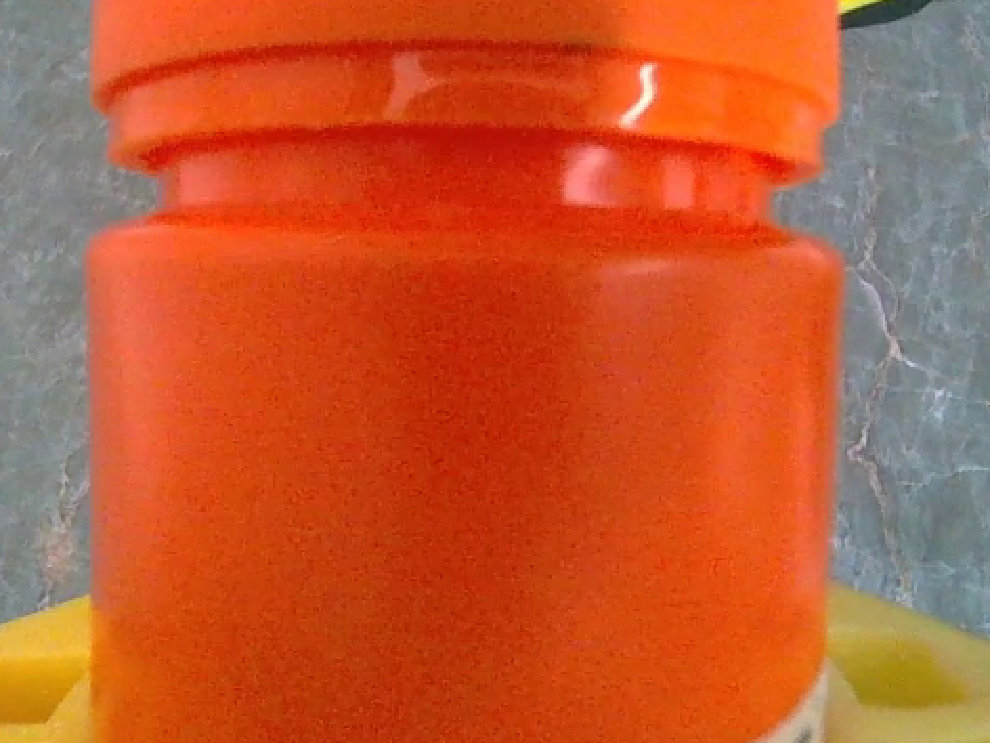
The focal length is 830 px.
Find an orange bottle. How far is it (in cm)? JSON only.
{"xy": [466, 338], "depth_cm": 4.6}
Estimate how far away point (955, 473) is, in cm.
29.9
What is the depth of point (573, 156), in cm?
5.0
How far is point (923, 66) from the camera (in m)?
0.388
